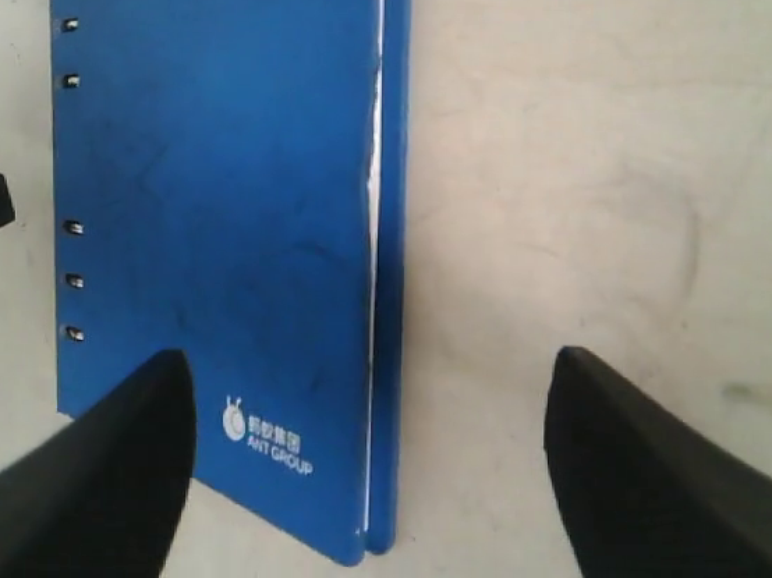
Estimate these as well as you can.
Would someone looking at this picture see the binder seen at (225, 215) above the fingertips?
yep
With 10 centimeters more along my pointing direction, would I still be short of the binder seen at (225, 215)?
nope
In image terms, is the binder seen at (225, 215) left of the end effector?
yep
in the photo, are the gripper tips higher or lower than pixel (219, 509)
higher
